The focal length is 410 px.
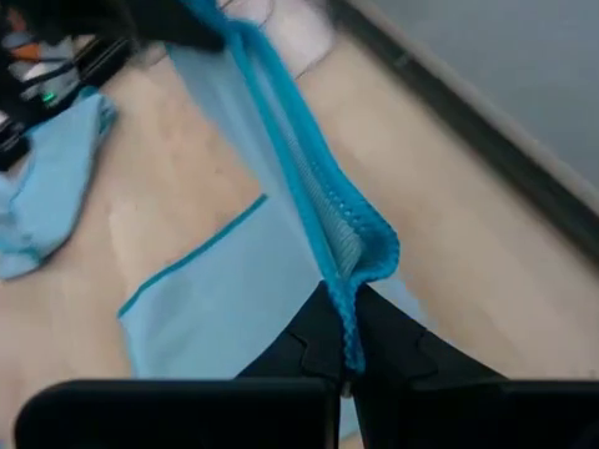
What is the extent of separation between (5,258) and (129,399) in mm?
485

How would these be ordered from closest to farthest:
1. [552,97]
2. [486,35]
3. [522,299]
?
[522,299]
[552,97]
[486,35]

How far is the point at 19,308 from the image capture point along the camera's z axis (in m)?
0.387

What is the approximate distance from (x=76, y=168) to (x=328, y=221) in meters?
0.398

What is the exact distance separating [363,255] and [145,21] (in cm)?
12.8

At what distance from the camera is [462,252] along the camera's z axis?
243 mm

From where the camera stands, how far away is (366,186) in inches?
11.21

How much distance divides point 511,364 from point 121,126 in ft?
1.328

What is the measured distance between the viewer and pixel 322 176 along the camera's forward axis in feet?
0.367

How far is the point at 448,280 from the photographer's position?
0.241 meters

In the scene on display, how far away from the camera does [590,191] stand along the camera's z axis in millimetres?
221

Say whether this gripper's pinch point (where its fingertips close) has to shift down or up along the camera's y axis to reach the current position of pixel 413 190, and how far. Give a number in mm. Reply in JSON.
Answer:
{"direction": "up", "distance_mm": 42}

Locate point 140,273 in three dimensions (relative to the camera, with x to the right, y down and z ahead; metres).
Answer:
(-0.135, 0.042, 0.340)

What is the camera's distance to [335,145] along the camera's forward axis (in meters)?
0.307

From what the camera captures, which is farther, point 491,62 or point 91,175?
point 91,175

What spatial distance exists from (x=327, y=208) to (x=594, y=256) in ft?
0.605

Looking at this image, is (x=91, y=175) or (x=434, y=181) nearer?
(x=434, y=181)

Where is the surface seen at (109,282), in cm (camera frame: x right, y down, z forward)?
(-16.7, 5.1, 35.2)

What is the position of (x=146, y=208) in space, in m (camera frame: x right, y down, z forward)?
(-0.139, -0.014, 0.364)

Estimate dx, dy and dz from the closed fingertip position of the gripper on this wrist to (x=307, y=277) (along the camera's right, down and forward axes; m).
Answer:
(-0.005, 0.017, 0.170)

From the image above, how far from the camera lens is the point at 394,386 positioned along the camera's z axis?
0.203ft

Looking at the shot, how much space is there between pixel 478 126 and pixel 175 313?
0.255 m

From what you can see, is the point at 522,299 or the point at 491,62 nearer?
the point at 522,299

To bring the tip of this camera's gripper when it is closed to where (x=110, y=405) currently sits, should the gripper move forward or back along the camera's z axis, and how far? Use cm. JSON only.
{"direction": "back", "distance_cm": 7.4}

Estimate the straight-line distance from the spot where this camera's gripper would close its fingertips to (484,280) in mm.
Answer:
159

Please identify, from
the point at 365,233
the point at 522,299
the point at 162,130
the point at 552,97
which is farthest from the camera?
the point at 162,130

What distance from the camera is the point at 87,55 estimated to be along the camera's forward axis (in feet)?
1.554
